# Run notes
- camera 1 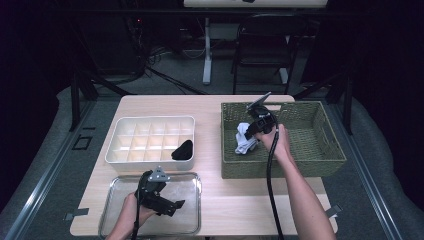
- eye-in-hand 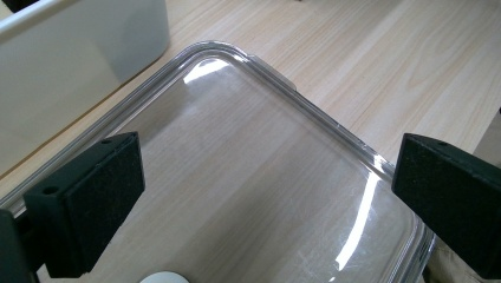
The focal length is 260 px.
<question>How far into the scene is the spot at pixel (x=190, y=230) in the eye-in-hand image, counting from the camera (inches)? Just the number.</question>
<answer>5.8</answer>
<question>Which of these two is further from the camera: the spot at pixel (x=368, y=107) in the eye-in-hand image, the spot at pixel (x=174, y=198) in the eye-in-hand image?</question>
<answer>spot at pixel (x=368, y=107) in the eye-in-hand image</answer>
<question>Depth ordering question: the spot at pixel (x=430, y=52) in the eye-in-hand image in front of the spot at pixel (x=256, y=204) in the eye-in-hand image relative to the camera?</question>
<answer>No</answer>
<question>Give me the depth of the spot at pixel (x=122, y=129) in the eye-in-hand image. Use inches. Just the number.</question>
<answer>6.4</answer>
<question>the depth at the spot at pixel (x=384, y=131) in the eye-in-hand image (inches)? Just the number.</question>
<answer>7.3</answer>
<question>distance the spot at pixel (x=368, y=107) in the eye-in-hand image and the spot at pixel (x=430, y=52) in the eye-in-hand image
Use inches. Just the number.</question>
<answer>3.4</answer>
